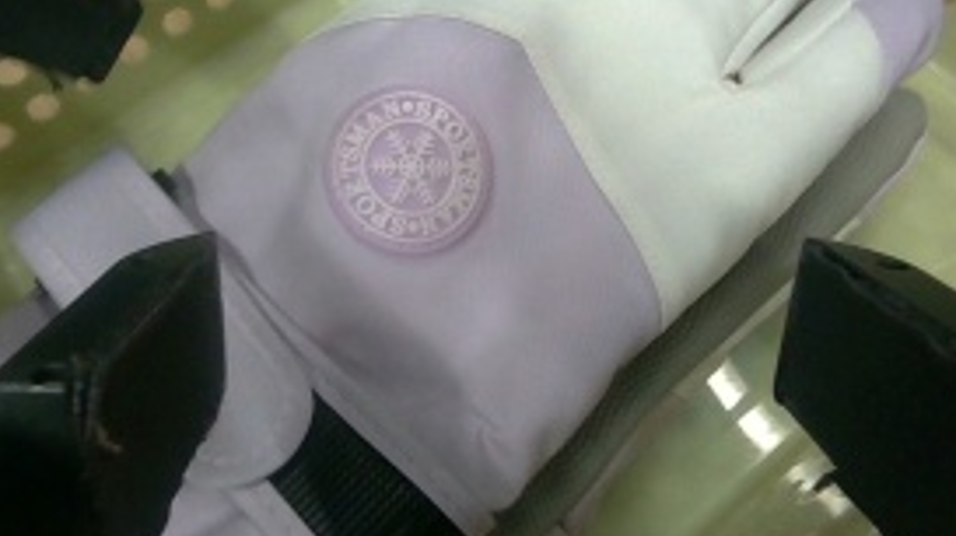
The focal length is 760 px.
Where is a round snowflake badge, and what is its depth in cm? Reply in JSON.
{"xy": [407, 155], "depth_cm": 13.4}
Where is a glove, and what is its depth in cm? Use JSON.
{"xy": [513, 159], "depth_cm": 14.0}
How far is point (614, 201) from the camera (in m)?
0.14
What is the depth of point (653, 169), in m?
0.14
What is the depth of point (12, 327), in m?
0.14
